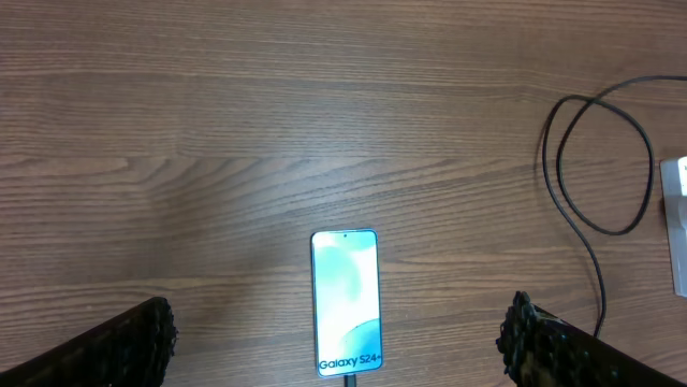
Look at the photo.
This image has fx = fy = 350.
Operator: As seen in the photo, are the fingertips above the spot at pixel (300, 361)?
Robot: yes
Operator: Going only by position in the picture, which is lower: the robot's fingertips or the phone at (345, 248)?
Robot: the robot's fingertips
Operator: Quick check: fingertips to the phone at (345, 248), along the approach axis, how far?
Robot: 255 millimetres
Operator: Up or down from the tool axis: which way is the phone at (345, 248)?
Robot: down
